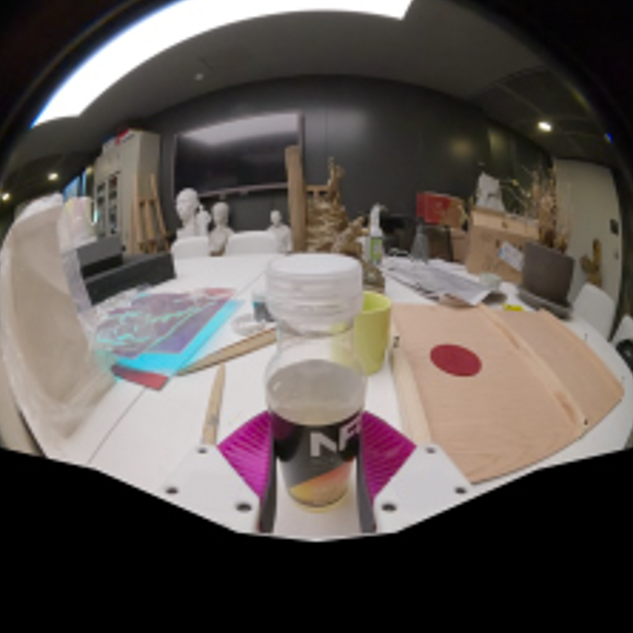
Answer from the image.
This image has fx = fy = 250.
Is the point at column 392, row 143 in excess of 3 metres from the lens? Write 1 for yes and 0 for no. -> 0
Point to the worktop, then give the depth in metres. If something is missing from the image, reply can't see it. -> column 497, row 426, 0.21 metres
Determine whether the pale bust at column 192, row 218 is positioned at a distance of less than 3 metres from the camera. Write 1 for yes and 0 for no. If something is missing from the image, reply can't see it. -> 1
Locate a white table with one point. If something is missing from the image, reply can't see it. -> column 141, row 412
